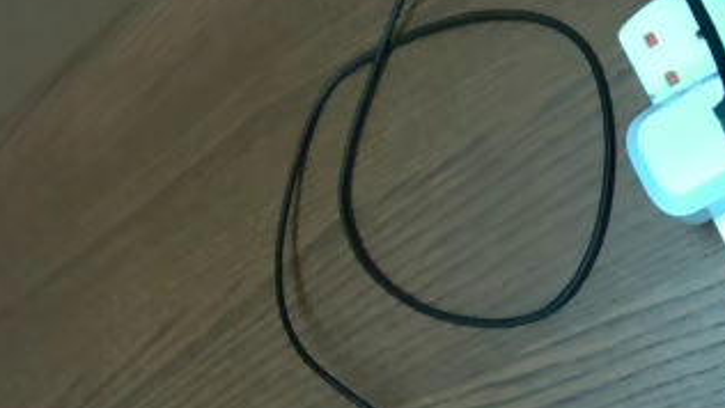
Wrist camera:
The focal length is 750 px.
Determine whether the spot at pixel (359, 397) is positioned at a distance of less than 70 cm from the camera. Yes.
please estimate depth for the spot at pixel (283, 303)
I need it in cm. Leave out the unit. 47.1
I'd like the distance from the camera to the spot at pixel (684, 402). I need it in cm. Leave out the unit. 32.0
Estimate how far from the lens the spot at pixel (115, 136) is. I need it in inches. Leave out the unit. 23.9
